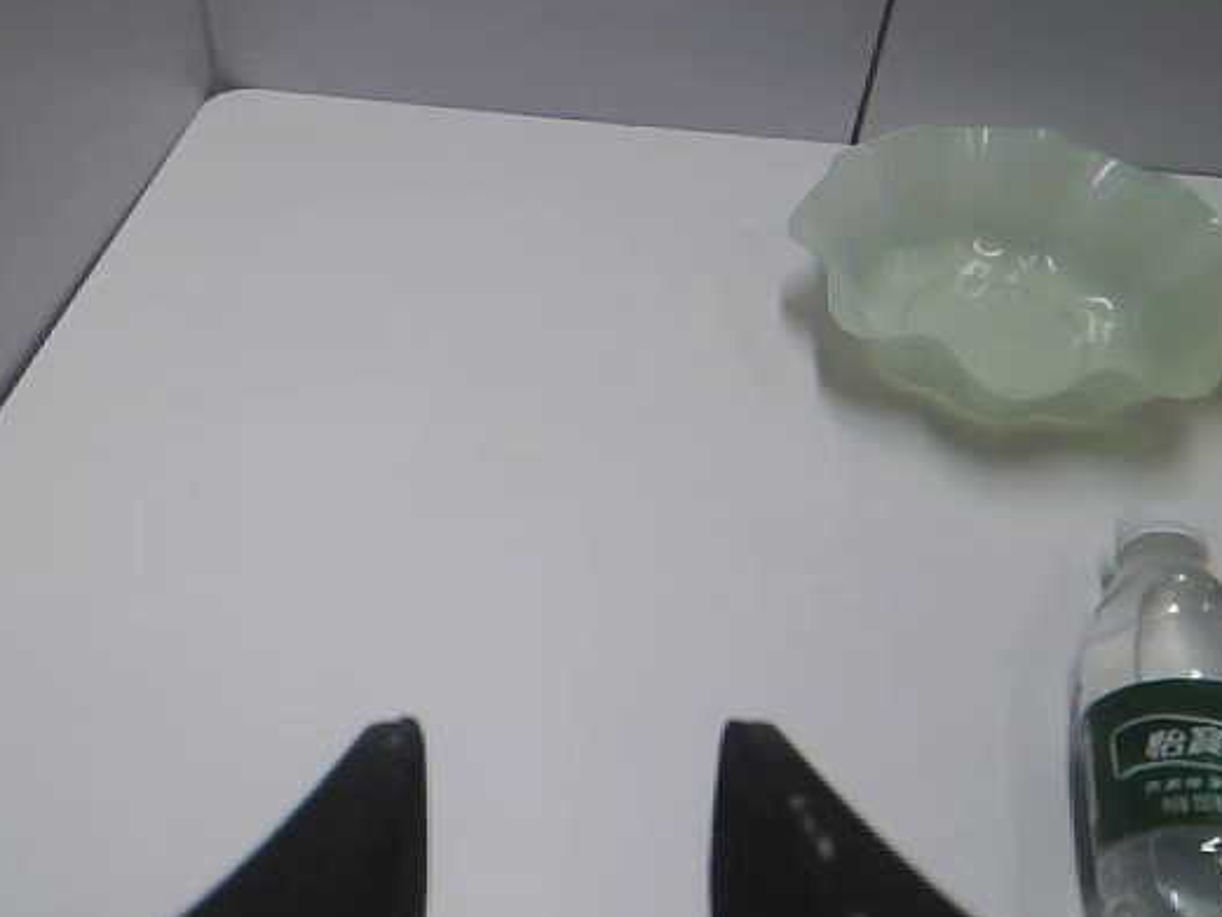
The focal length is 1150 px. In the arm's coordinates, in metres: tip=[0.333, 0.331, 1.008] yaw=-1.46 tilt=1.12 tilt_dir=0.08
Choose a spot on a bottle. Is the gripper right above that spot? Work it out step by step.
Bottle: at (1178, 784)
Where the gripper would land: below the picture
Offset right in the picture ≈ 0.202 m
Offset up in the picture ≈ 0.117 m
Picture right, in the arm's axes = (cos(yaw), sin(yaw)) = (cos(-1.46), sin(-1.46)) = (0.111, -0.994)
Picture up, in the arm's axes = (-sin(yaw), cos(yaw)) = (0.994, 0.111)
Move = offset right × picture right + offset up × picture up = 0.202 × (0.111, -0.994) + 0.117 × (0.994, 0.111) = (0.139, -0.188) m
Goal = tip + move = (0.333, 0.331) + (0.139, -0.188) = (0.472, 0.143) m
Length of the move = √(0.139² + (-0.188)²) = 0.234 m
Lined up (within 0.02 m)? 0.234 ≥ 0.02, so no
